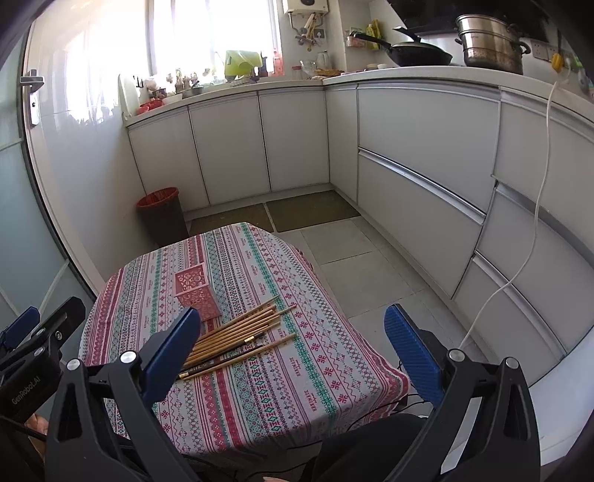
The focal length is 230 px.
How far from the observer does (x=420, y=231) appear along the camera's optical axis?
0.736m

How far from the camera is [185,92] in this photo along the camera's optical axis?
1.170 m

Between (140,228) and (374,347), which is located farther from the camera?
(140,228)

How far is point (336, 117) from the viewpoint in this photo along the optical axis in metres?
1.115

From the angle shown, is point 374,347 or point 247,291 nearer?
point 247,291

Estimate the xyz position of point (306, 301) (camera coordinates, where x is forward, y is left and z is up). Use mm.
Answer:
(484, -29, -121)

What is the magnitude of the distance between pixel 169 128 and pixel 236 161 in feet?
1.496

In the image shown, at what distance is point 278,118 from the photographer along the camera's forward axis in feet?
3.845

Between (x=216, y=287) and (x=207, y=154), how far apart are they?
0.952 metres

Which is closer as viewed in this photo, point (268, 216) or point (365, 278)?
point (365, 278)

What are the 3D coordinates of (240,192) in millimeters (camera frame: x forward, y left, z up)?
(1385, 332, 327)

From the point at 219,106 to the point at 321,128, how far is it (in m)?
0.618

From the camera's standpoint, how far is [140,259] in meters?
0.666

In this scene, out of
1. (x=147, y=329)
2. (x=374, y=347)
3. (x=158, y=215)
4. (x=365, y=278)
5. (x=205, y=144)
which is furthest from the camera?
(x=205, y=144)

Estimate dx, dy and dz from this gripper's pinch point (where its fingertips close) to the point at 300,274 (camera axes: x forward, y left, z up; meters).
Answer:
(0.424, -0.016, -0.035)

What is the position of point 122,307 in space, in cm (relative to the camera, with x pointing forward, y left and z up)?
(49.3, 47.5, -17.3)

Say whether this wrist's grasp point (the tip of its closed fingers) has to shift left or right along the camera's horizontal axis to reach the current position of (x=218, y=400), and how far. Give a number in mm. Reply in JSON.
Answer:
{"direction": "left", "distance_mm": 129}

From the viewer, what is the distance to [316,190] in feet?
4.961

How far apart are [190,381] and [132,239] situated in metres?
0.920

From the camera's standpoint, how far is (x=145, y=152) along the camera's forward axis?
1059 millimetres

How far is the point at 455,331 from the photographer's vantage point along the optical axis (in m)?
0.604

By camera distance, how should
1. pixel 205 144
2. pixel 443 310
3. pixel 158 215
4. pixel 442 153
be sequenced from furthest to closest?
pixel 205 144
pixel 158 215
pixel 443 310
pixel 442 153

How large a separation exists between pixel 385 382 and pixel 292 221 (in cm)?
104.2

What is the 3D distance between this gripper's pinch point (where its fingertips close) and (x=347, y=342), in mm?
313

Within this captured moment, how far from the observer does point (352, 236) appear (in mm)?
1112

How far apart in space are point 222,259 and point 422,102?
77.5 cm

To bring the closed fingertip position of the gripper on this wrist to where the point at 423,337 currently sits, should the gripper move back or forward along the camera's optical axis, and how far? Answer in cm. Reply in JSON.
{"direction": "back", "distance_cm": 5.0}
